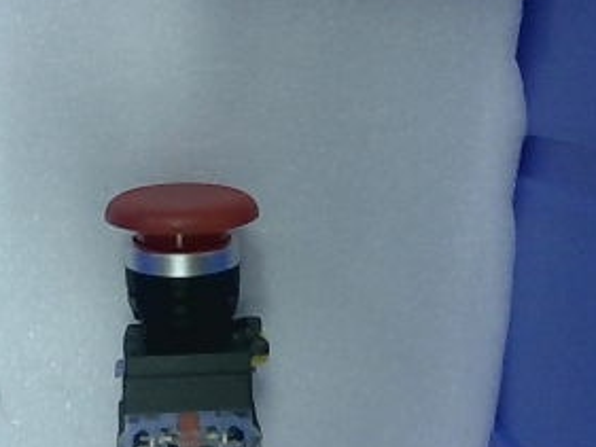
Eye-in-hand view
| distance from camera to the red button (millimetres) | 241 |
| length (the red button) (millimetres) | 37 |
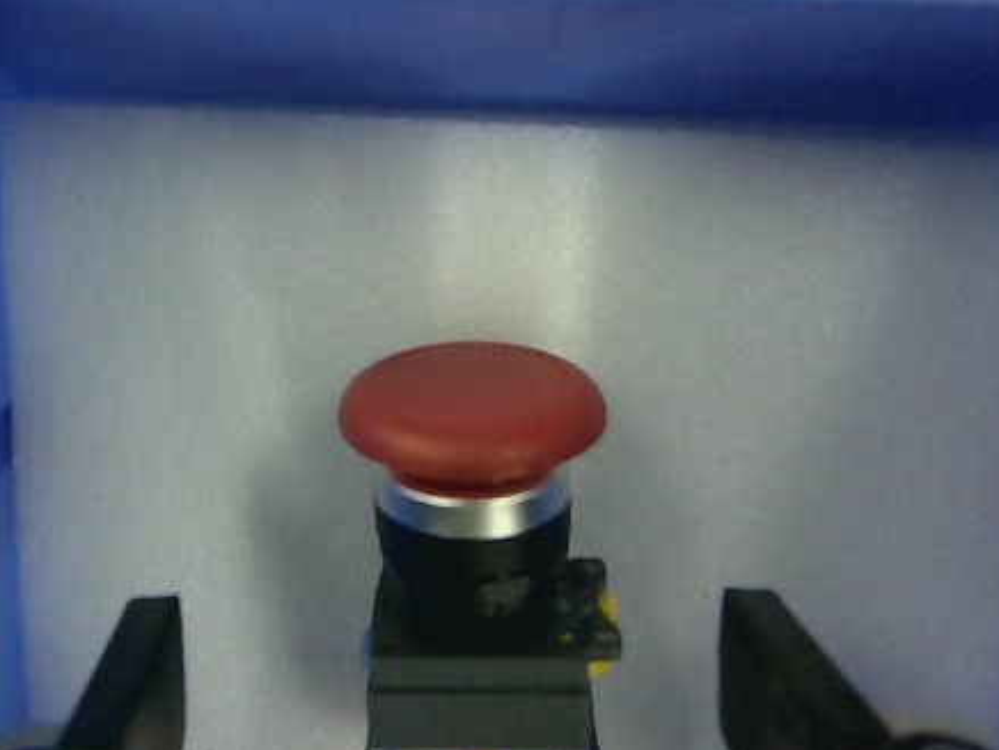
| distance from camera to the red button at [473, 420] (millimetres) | 147 |
